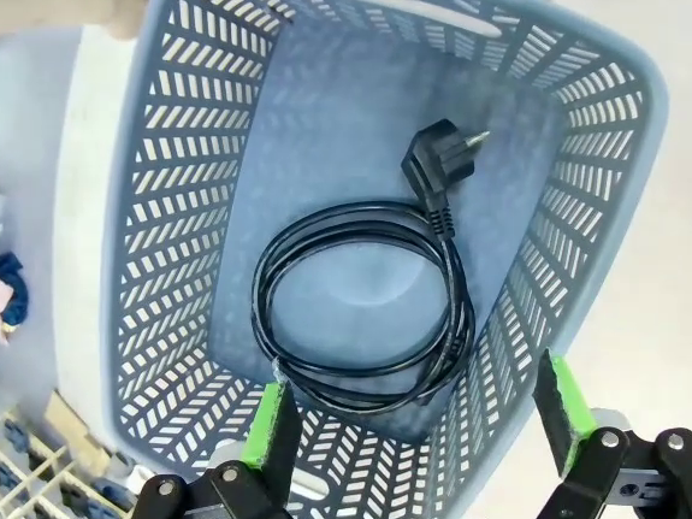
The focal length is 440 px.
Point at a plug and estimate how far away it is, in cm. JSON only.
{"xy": [437, 160], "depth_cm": 23.4}
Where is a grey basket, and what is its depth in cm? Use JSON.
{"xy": [177, 406], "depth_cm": 30.2}
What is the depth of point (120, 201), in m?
0.20
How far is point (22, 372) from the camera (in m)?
2.10
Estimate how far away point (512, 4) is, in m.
0.13
